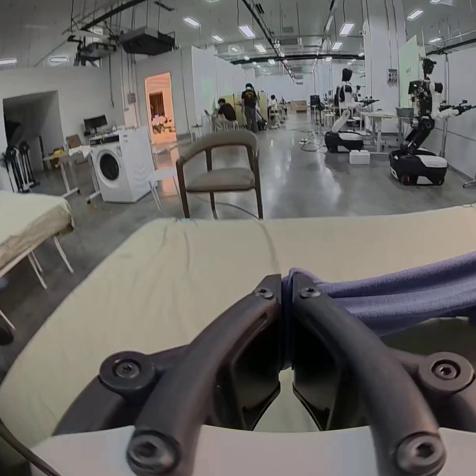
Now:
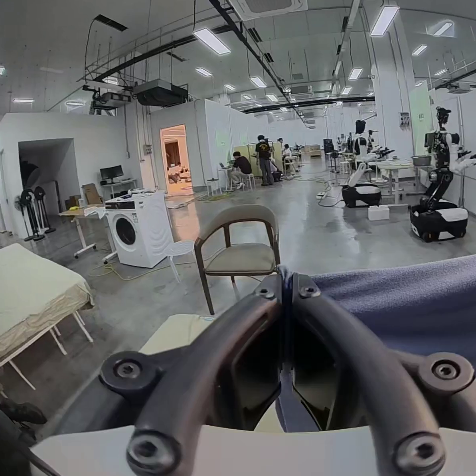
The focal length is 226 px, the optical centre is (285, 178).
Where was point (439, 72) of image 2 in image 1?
[433, 40]
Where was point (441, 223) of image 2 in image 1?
[419, 167]
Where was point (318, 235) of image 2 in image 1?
[299, 173]
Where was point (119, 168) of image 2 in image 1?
[103, 118]
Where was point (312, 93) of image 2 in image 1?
[301, 46]
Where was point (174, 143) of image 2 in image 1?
[159, 94]
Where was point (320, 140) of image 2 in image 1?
[307, 96]
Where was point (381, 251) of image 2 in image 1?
[360, 190]
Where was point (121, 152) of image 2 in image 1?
[105, 101]
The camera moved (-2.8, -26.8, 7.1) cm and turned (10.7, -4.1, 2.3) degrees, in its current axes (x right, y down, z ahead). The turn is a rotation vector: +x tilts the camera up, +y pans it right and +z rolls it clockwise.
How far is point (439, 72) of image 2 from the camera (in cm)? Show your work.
In image 1: (433, 40)
Lens distortion: too large to triangulate
Depth by eye ~ 655.6 cm
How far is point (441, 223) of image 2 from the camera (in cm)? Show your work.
In image 1: (419, 167)
Lens distortion: too large to triangulate
Depth by eye ~ 210.6 cm
